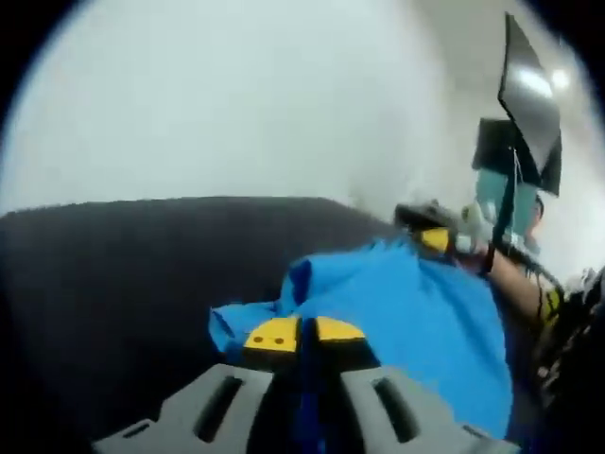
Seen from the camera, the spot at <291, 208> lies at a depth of 17.9 in.
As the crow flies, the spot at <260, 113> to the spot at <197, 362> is 19.5 in.
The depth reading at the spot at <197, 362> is 3.5 in.
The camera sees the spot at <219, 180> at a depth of 17.0 in.
